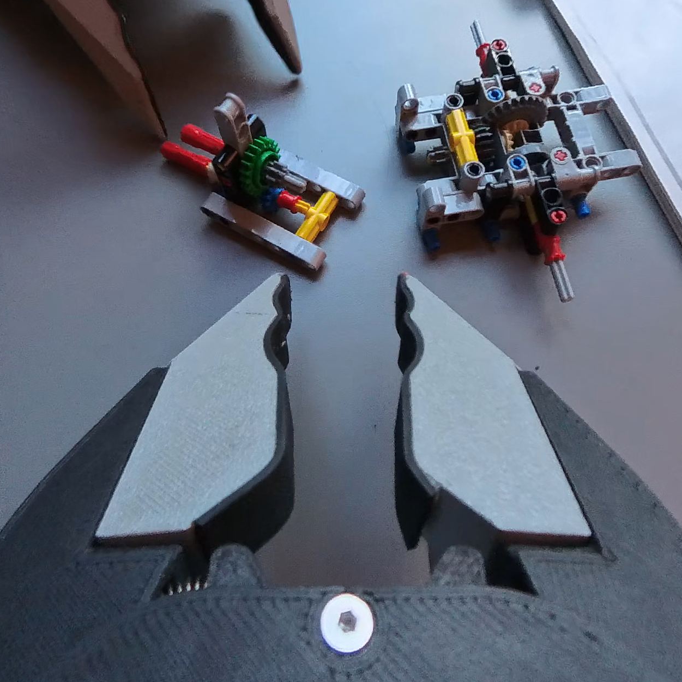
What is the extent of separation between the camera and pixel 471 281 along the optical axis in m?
0.171

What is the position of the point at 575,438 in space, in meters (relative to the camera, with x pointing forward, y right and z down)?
(0.079, 0.042, 0.017)

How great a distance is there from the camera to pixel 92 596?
0.189 ft

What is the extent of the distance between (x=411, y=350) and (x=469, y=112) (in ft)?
0.400

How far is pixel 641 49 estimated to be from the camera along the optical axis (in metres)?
0.198

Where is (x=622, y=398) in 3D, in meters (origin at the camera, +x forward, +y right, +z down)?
(0.155, 0.100, 0.020)

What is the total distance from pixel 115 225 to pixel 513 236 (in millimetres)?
166

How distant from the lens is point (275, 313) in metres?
0.112

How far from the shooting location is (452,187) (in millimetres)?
166

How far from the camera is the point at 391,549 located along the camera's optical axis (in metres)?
0.144

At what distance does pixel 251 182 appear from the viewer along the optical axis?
165mm

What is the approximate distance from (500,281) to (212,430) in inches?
5.15

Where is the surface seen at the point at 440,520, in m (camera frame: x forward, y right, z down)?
(0.070, 0.016, 0.028)

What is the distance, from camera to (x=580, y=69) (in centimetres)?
20.2

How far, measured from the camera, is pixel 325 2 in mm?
223
